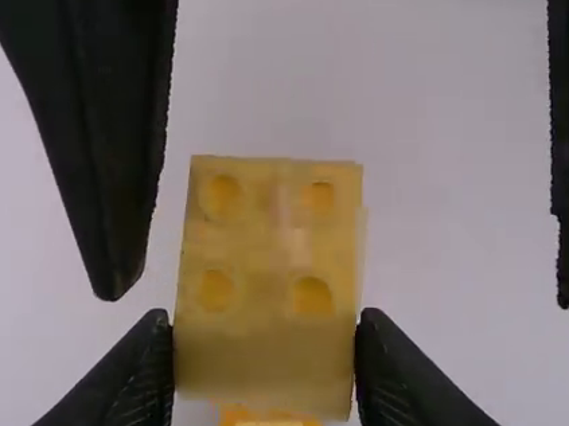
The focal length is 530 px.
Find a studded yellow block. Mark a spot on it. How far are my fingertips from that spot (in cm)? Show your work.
Where the fingertips would meet: at (261, 337), depth: about 9.5 cm
Studded yellow block: at (268, 250), depth: about 9.3 cm
Forward = object depth - fingertip depth = 9.3 - 9.5 = -0.2 cm
Right of the fingertips: about 0.1 cm
Down from the fingertips: about -1.6 cm
Straight-line distance = sqrt(forward^2 + right^2 + down^2) = sqrt((-0.2)^2 + 0.1^2 + (-1.6)^2) = 1.6 cm
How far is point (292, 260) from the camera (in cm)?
9.2
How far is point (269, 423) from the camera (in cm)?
24.8
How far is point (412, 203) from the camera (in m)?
0.319
